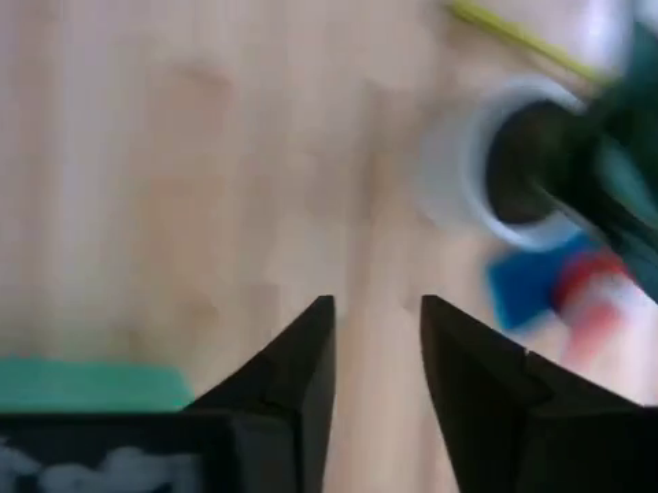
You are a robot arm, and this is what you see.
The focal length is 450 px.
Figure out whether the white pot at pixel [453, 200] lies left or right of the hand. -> right
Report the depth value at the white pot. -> 28.0 centimeters
